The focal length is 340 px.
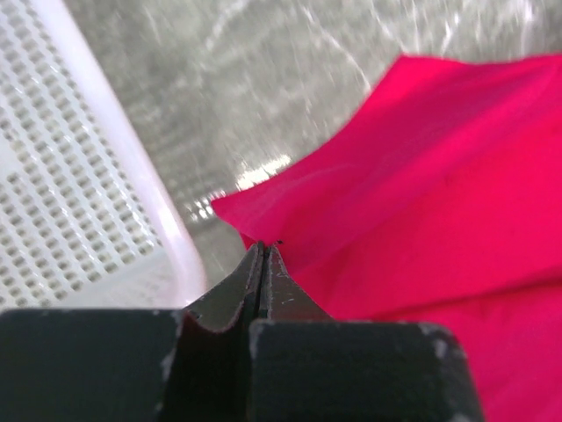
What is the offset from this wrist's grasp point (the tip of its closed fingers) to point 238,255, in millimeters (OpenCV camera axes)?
(-26, 15, 117)

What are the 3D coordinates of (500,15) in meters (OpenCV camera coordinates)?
(0.157, -0.141, 0.242)

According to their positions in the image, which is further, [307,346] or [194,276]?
[194,276]

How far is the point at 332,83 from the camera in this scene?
25.1cm

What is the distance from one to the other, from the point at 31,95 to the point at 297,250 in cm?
23.0

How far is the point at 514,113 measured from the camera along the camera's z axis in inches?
8.91

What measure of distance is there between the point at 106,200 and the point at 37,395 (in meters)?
0.257

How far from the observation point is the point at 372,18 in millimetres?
245

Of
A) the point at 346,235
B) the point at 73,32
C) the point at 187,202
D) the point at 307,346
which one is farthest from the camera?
the point at 187,202

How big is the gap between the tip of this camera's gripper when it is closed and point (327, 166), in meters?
0.110

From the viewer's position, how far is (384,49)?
24.7cm

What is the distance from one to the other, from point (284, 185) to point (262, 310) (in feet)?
0.547

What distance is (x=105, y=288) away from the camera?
270 millimetres

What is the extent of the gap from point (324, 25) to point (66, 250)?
0.849ft

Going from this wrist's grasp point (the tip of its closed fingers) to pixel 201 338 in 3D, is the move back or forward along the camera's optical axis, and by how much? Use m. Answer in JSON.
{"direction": "back", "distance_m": 0.108}

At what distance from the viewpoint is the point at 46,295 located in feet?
0.889

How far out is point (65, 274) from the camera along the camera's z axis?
268mm

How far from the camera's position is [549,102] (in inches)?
9.04

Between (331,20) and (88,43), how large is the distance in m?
0.181

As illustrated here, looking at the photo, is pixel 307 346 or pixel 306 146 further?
pixel 306 146

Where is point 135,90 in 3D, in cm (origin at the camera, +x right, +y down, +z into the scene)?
(-10.8, -9.2, 25.6)

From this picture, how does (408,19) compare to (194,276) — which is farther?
(408,19)

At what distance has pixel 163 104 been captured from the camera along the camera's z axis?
0.256 m

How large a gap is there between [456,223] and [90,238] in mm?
273

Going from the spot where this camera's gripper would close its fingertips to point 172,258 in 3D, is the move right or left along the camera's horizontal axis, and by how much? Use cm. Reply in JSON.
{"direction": "left", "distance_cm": 4.4}

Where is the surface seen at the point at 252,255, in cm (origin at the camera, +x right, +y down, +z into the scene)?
(-1.0, 1.6, 12.8)

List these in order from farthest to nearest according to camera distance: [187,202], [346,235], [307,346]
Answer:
[187,202]
[346,235]
[307,346]
